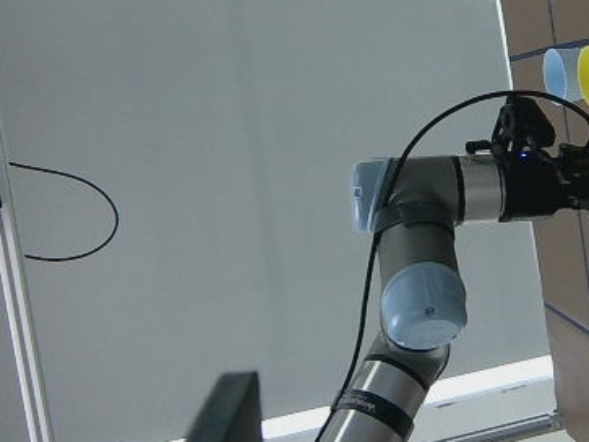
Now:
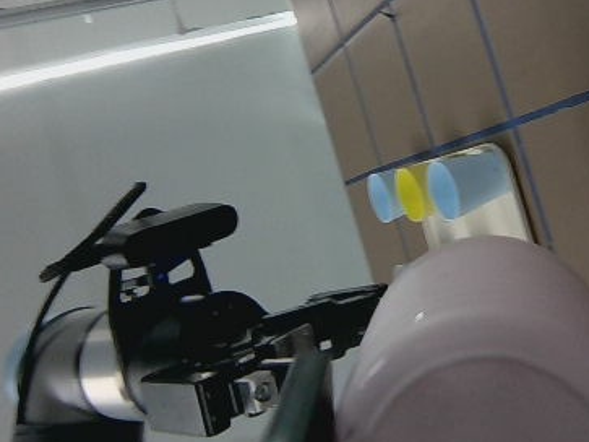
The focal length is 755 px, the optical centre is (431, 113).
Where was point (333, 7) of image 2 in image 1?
out of view
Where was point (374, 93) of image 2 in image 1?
out of view
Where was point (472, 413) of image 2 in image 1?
out of view
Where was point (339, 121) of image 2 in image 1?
out of view
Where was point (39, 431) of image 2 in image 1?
moved
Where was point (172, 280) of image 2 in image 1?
moved
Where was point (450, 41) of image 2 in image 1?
out of view
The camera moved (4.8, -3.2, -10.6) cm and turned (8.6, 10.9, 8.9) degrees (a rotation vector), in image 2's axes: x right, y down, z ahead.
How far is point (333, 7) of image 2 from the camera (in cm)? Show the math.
Match in image 1: out of view, so can't triangulate
Estimated depth ≈ 135.4 cm
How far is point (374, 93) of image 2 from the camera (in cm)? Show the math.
Match in image 1: out of view, so can't triangulate
Estimated depth ≈ 128.2 cm
